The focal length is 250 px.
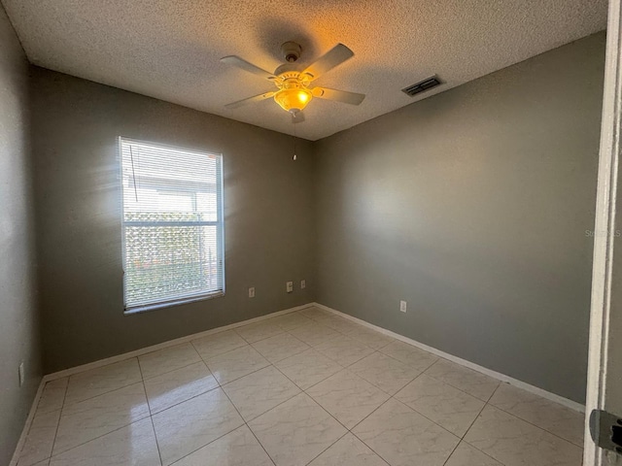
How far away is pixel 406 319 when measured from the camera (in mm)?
2633

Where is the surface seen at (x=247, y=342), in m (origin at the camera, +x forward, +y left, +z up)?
(2.63, 0.68, -1.16)

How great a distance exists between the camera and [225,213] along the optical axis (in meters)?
2.91

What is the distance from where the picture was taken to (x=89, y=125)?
2.14 m

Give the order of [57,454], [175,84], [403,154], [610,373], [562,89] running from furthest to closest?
[403,154], [175,84], [562,89], [57,454], [610,373]

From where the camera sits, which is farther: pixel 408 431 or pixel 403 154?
pixel 403 154

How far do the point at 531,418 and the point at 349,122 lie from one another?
3074 millimetres

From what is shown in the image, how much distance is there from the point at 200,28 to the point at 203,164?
142cm

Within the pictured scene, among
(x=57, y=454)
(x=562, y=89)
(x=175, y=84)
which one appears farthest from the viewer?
(x=175, y=84)

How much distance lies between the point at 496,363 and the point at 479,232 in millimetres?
1081

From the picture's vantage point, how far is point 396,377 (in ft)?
6.74

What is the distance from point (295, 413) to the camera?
1.67 metres

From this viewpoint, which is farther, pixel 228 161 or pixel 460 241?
pixel 228 161

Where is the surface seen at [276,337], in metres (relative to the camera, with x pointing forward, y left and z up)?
(2.75, 0.38, -1.16)

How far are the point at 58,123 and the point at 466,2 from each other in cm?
300

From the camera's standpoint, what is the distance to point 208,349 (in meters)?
2.48

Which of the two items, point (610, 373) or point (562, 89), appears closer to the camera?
point (610, 373)

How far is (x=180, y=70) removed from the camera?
78.0 inches

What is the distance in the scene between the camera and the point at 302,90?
167 centimetres

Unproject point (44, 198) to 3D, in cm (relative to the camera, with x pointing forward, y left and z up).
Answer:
(195, 209, 27)

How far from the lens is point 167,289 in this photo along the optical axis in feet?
8.43

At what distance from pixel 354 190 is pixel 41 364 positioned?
329 cm

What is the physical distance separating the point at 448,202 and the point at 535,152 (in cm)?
68
